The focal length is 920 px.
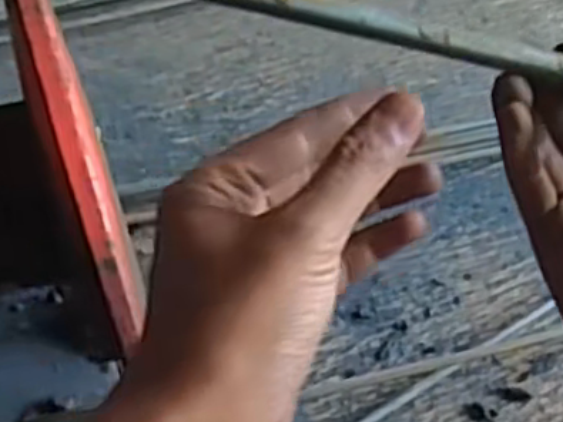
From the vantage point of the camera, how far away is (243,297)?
265 millimetres

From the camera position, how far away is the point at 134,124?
128.6 cm

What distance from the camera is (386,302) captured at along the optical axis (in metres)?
1.065

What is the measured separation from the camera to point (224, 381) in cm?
25.9

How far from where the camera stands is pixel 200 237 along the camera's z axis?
281 mm

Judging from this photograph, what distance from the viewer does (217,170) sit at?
1.008 ft
